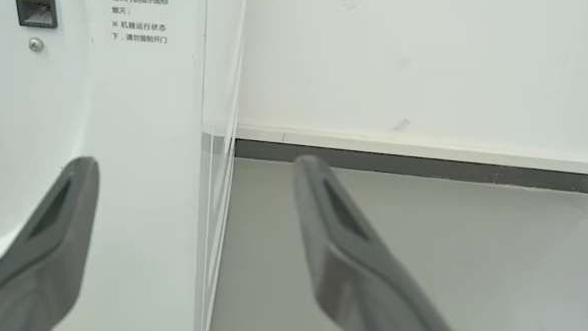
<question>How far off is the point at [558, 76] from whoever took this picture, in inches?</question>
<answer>~35.9 in</answer>
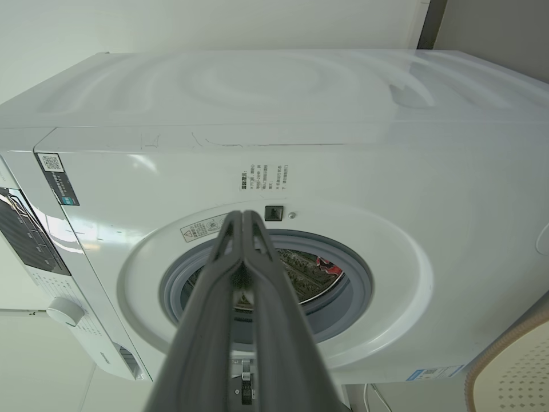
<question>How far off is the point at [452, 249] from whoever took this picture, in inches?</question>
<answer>~15.2 in</answer>
